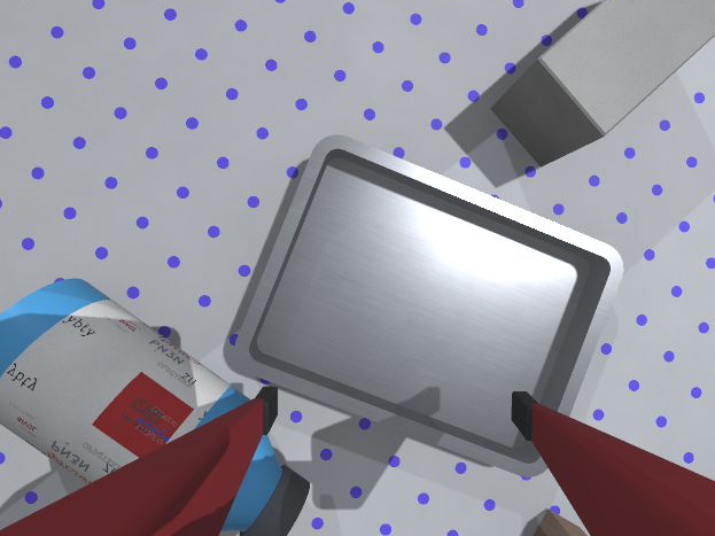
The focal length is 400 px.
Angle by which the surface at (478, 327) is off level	0 deg
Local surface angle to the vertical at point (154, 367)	29 deg
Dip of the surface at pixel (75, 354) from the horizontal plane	37 deg
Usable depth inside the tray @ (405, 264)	0.015 m
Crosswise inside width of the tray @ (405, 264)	0.100 m
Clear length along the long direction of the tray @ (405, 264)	0.139 m
